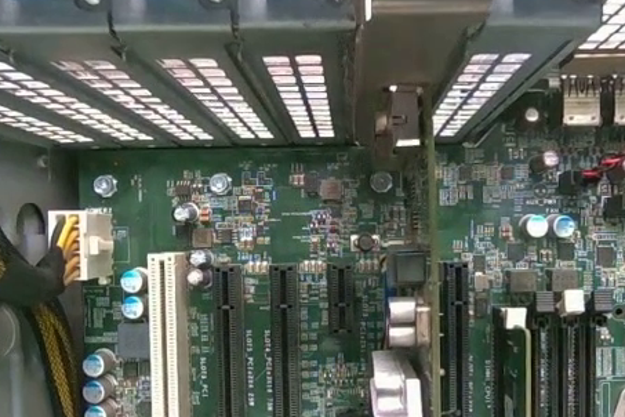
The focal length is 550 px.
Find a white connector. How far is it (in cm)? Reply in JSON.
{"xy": [94, 225], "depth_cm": 18.0}
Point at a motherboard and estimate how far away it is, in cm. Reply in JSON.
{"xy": [624, 319], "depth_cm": 20.1}
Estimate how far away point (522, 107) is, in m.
0.189
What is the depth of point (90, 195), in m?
0.196
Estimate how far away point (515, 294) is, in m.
0.197
